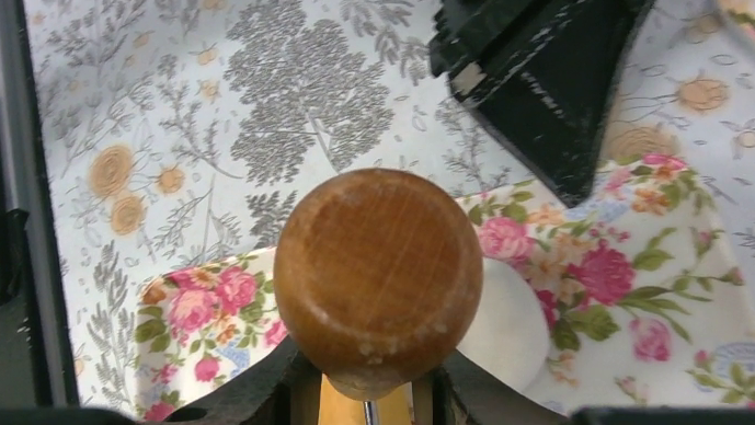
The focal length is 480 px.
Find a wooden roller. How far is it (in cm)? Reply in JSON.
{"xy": [379, 251], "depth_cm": 8.5}
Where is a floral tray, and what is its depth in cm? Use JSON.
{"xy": [625, 260], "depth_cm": 21.3}
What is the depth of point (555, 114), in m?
0.19
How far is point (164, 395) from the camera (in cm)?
27.1
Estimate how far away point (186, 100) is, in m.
0.33
